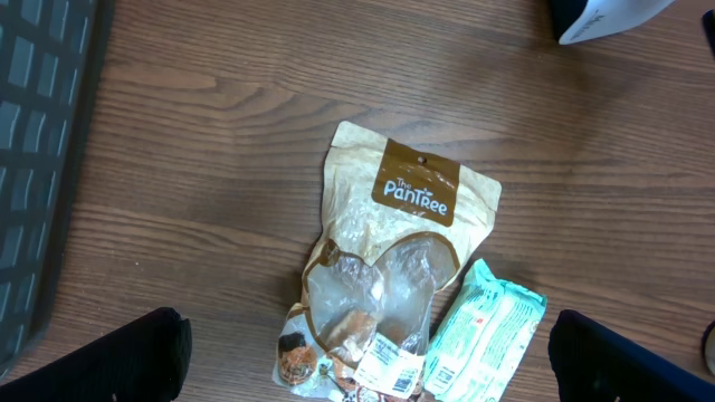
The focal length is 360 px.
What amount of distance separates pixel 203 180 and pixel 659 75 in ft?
1.406

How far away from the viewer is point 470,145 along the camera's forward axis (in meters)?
0.324

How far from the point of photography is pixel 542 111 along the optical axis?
33.0cm

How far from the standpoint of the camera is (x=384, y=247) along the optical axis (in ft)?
0.922

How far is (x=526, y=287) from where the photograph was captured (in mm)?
331

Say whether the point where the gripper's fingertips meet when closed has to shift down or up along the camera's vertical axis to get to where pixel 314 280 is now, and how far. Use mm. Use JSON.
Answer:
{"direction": "down", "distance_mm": 29}

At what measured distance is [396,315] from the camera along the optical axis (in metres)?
0.286

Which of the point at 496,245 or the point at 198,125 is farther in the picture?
the point at 496,245

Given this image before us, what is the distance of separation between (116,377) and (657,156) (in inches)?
17.06

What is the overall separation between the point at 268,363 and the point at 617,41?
16.98 inches

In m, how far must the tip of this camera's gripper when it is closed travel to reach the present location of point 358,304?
0.203

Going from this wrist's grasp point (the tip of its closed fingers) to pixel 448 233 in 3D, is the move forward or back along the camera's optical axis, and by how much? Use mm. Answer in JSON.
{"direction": "forward", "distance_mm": 195}

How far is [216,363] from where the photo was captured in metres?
0.308

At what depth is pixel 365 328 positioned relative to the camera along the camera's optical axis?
29.1cm

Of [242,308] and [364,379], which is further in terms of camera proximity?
[242,308]

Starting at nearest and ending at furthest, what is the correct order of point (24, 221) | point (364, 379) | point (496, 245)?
point (24, 221), point (364, 379), point (496, 245)

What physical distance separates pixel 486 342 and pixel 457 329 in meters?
0.027

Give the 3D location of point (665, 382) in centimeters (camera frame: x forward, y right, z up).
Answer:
(6.0, 5.1, -3.0)

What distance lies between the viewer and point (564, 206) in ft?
1.093

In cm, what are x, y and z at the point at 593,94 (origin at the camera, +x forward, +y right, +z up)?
(33.4, 21.8, 10.0)

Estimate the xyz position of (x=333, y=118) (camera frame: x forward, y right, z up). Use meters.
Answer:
(0.313, -0.022, 0.072)

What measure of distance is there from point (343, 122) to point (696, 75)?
340 mm

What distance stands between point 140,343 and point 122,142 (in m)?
0.279

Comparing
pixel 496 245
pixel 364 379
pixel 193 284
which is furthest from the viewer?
pixel 496 245

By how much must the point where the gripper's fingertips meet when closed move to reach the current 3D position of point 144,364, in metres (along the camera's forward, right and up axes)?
(-0.017, -0.046, -0.002)

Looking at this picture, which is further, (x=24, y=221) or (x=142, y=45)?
(x=142, y=45)

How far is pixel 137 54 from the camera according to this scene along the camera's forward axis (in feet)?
0.981
